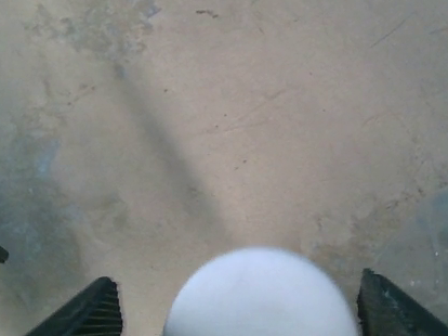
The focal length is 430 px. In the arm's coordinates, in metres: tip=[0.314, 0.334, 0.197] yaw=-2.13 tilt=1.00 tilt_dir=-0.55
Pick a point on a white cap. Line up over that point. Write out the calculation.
White cap: pixel (260, 331)
Spot straight below the gripper: (239, 298)
Offset right in the picture ≈ 0.005 m
Offset up in the picture ≈ -0.008 m
Picture right, in the arm's axes = (cos(yaw), sin(yaw)) = (cos(-2.13), sin(-2.13)) = (-0.531, -0.848)
Picture up, in the arm's axes = (-sin(yaw), cos(yaw)) = (0.848, -0.531)
Move = offset right · picture right + offset up · picture up = 0.005 · (-0.531, -0.848) + (-0.008) · (0.848, -0.531) = (-0.009, 0.000) m
Goal = tip + move = (0.314, 0.334) + (-0.009, 0.000) = (0.305, 0.334) m
Distance to move = √((-0.009)² + 0.000²) = 0.009 m
Lined up already (within 0.02 m)? 0.009 < 0.02, so yes
